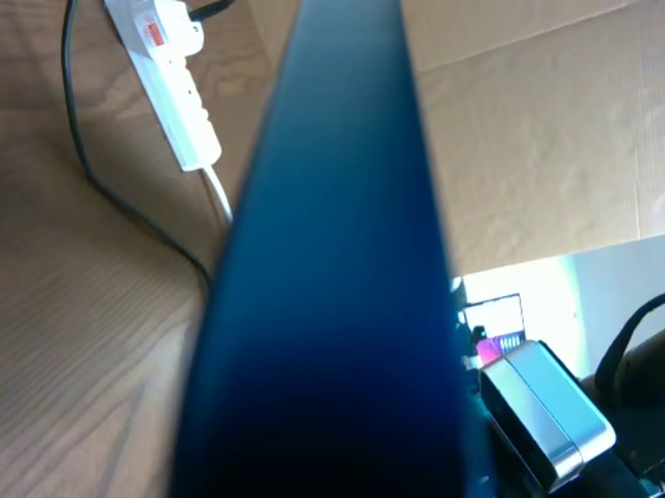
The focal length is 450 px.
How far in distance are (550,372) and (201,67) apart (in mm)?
539

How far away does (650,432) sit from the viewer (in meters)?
0.190

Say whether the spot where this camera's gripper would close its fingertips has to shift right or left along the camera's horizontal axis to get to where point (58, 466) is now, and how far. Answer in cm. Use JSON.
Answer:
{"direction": "left", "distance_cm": 15.8}

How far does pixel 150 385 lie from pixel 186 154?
220 mm

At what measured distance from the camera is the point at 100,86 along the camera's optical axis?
1.211ft

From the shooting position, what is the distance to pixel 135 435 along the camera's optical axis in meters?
0.317

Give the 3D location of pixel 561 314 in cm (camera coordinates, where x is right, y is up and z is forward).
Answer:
(145.5, -41.7, 276.9)

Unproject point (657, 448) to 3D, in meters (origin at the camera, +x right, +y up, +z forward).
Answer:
(0.142, -0.088, 0.187)

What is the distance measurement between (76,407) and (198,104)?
307 millimetres

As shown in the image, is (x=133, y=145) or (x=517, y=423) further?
(x=133, y=145)

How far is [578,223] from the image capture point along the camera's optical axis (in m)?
0.819

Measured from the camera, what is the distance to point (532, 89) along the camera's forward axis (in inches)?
29.40

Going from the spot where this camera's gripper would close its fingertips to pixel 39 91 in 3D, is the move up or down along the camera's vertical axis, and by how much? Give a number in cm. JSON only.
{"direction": "up", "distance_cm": 13.9}

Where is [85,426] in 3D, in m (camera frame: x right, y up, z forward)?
(-0.151, -0.109, 0.282)

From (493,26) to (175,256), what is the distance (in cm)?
63.0

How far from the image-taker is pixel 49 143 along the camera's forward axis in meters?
0.307

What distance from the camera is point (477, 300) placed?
2.623 m

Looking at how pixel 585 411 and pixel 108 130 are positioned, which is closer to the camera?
pixel 585 411

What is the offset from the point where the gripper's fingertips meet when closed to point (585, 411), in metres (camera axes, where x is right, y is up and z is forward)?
(0.075, -0.017, 0.041)

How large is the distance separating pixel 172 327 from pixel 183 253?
0.241 feet

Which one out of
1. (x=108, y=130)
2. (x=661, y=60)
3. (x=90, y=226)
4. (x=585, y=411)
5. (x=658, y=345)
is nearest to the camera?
(x=585, y=411)

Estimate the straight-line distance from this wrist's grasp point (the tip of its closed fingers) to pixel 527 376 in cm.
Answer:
7.7

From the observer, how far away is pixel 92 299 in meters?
0.310

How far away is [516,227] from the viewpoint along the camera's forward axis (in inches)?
33.28

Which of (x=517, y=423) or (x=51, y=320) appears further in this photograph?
(x=51, y=320)

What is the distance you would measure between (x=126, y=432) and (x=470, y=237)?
0.712 metres

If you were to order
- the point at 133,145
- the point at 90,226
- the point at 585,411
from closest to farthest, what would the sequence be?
the point at 585,411 → the point at 90,226 → the point at 133,145
